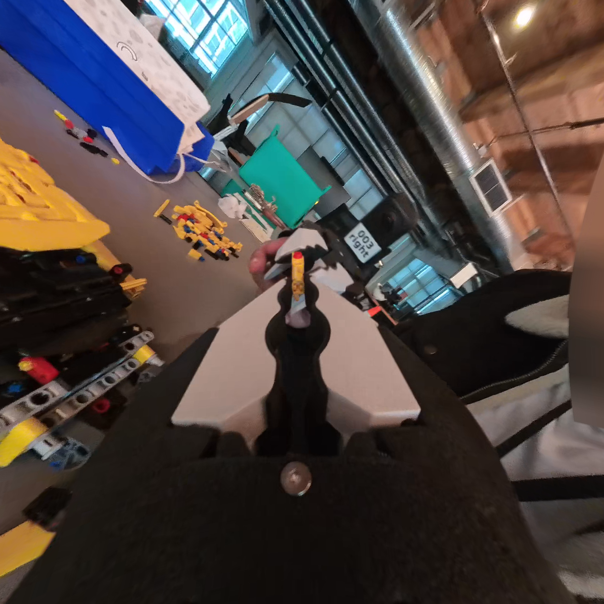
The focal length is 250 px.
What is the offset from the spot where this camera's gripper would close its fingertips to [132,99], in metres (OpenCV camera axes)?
(-0.240, -0.273, 0.208)

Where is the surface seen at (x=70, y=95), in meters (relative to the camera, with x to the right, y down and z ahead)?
(-0.325, -0.291, 0.357)

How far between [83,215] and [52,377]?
0.081m

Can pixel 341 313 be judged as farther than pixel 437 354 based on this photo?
No

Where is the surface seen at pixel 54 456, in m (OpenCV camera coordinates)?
(-0.104, 0.065, 0.106)

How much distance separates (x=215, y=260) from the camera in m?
0.389

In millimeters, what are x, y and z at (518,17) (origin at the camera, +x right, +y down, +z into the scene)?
(1966, -2579, 2296)

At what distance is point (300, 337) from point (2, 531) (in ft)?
0.992

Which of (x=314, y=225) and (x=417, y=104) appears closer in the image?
(x=314, y=225)

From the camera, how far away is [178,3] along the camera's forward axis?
463.8 centimetres

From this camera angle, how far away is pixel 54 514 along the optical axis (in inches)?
3.69

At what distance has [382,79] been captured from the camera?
14.232ft

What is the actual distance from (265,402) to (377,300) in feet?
11.941

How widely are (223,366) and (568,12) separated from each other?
154.99 inches

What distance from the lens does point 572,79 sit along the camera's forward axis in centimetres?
210.2

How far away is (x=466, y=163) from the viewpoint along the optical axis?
10.806 feet

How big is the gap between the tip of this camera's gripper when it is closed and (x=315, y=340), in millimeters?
239

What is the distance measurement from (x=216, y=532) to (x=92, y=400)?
4.72 inches

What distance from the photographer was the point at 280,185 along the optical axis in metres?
1.322

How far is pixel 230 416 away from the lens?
0.211ft

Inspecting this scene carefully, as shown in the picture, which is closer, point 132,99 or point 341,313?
point 341,313

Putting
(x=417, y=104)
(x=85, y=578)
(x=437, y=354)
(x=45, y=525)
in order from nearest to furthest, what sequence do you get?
(x=85, y=578) → (x=45, y=525) → (x=437, y=354) → (x=417, y=104)

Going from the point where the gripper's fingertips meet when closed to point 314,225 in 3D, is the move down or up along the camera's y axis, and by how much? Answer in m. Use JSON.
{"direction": "up", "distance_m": 0.068}

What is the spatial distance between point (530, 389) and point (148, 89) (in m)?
0.615

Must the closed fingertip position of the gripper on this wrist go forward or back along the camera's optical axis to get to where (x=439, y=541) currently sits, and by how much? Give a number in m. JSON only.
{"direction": "back", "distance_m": 0.111}

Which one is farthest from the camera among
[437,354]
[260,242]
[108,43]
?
[260,242]

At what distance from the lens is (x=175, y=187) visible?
473 mm
